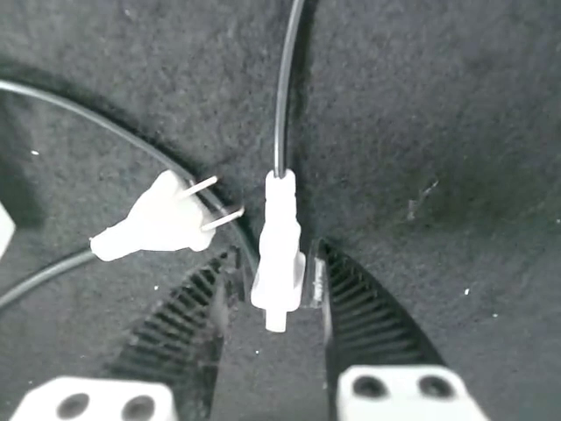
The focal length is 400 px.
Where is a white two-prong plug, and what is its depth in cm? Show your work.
Pixel: (168, 219)
Edge pixels: (139, 198), (185, 248)
Span in the image = √((185 - 139)² + (248 - 198)²) = 68 px
Physical span ≈ 2.0 cm
Distance from the camera = focal length × physical span / span in the image = 400 × 2.0 / 68 = 11.8 cm
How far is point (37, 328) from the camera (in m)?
0.16
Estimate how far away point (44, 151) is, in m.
0.12
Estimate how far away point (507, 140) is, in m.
0.11
